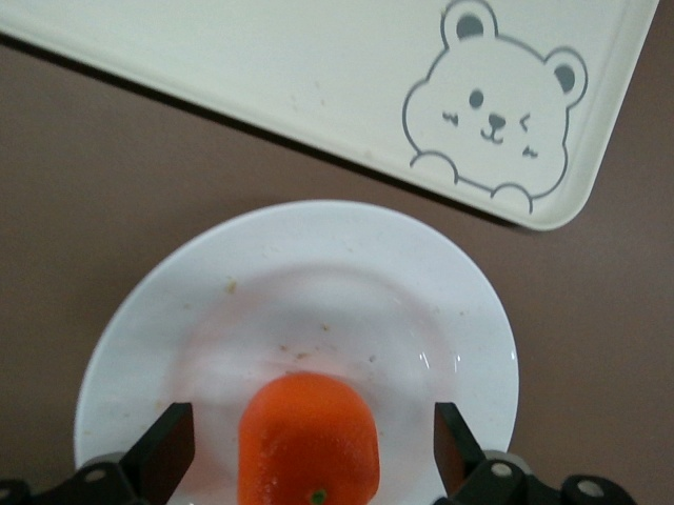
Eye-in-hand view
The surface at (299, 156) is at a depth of 21.5 cm.
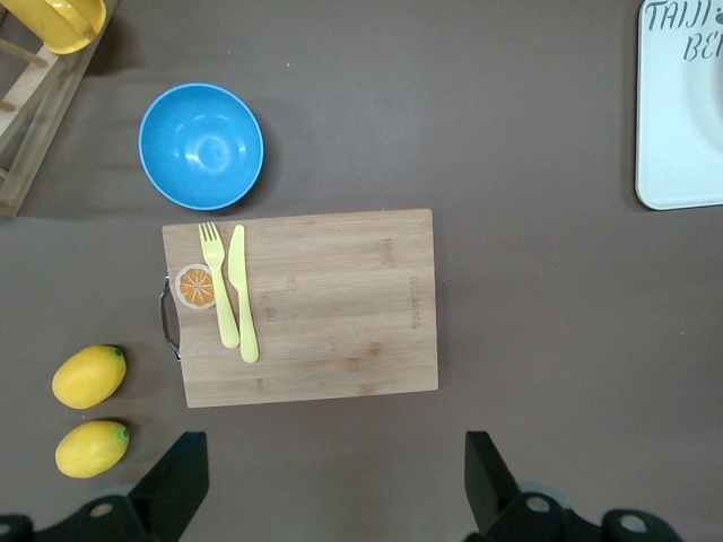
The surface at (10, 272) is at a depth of 54.1 cm.
